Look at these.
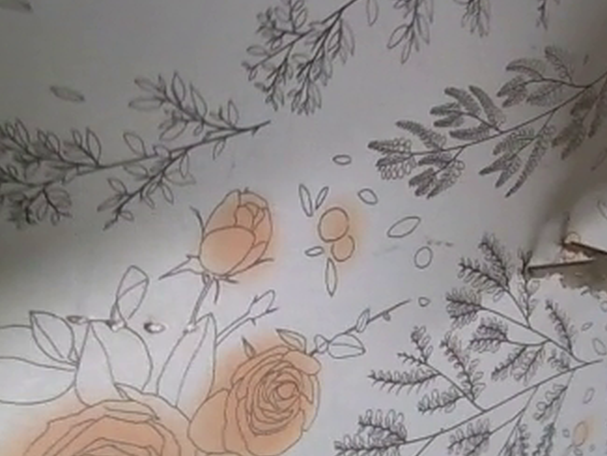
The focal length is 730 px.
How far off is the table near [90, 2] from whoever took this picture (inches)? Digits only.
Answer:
5.0
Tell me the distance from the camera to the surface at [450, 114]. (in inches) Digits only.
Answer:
7.4
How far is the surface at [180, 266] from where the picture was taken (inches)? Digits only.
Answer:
5.7
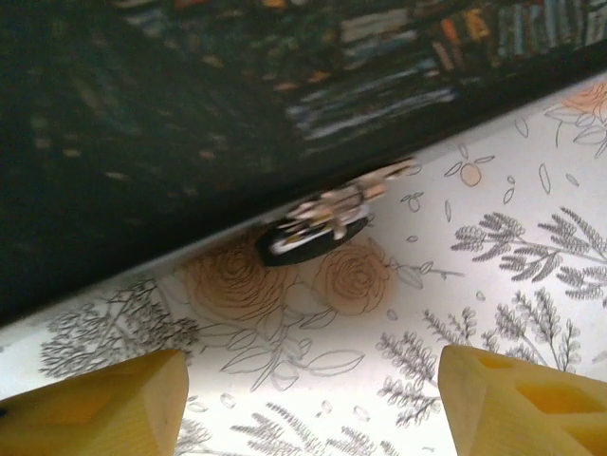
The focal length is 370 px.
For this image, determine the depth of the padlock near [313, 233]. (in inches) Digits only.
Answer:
3.3
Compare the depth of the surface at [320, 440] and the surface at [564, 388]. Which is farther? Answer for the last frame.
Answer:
surface at [320, 440]
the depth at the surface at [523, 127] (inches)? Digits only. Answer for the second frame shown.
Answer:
6.2
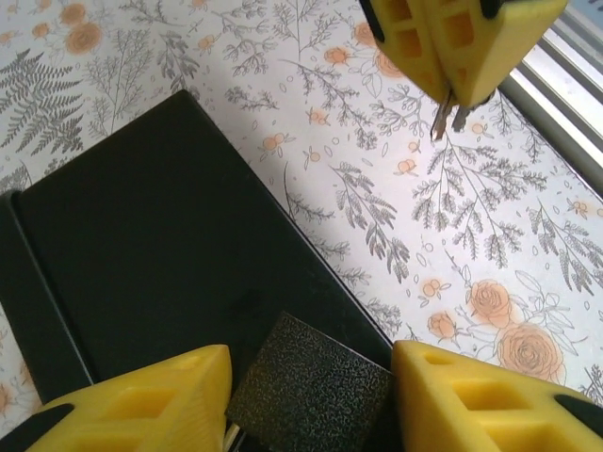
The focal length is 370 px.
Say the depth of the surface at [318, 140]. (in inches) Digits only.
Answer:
12.4
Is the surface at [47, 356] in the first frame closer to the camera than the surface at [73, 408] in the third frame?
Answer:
No.
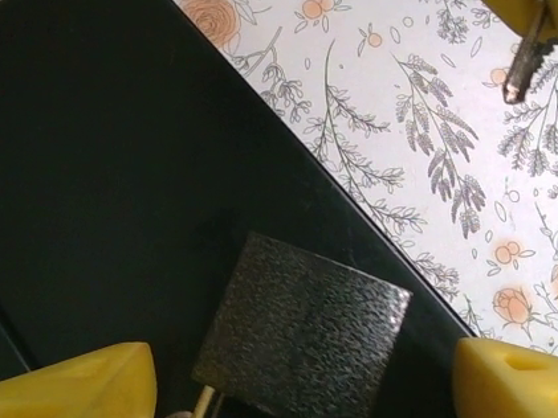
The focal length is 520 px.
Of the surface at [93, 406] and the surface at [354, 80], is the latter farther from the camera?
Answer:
Yes.
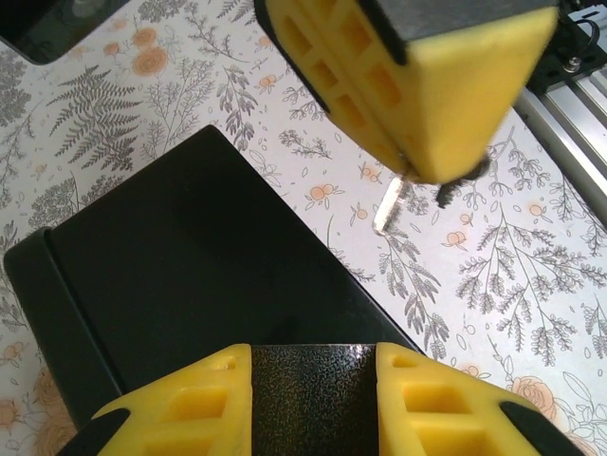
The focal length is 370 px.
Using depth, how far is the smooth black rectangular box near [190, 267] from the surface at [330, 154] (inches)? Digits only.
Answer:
8.7
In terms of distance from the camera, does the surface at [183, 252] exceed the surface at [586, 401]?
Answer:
No.
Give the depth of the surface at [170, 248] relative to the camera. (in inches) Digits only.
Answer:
5.4
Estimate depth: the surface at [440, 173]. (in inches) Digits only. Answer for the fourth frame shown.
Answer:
11.0
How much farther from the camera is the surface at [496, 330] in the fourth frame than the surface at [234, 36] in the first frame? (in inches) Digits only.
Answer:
4.7
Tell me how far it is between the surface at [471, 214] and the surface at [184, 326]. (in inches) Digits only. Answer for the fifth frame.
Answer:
9.7
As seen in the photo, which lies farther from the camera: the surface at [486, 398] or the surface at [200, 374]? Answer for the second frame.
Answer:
surface at [200, 374]
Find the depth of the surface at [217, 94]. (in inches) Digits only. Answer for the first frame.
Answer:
5.7
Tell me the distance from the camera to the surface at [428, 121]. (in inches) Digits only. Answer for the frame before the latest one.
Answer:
11.2
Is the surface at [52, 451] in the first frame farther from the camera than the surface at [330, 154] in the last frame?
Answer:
No.
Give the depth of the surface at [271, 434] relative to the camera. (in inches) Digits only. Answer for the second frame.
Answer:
5.0
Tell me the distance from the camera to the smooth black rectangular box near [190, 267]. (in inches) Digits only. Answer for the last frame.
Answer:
5.3
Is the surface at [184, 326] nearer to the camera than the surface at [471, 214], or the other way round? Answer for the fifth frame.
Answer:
surface at [184, 326]
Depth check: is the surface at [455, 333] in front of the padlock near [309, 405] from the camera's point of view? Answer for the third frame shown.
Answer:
No.
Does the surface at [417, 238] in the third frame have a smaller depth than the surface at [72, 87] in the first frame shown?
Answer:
No.
